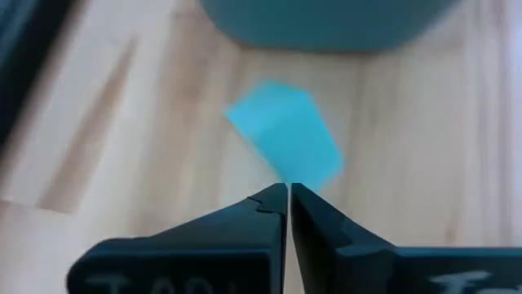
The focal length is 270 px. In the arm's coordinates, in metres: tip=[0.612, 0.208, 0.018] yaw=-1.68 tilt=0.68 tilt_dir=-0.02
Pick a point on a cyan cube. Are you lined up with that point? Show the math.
Cyan cube: at (285, 140)
Where the gripper would land if lowered vertically: (287, 198)
Error right in the image ≈ -0.001 m
Error up in the image ≈ 0.027 m
Image right, in the arm's axes = (cos(yaw), sin(yaw)) = (cos(-1.68), sin(-1.68)) = (-0.109, -0.994)
Image up, in the arm's axes = (-sin(yaw), cos(yaw)) = (0.994, -0.109)
Move = error right · image right + error up · image up = -0.001 · (-0.109, -0.994) + 0.027 · (0.994, -0.109) = (0.027, -0.002) m
New position = tip + move = (0.612, 0.208) + (0.027, -0.002) = (0.639, 0.206) m
Length of the move = √(0.027² + (-0.002)²) = 0.027 m
Lined up (within 0.02 m)? 0.027 ≥ 0.02, so no
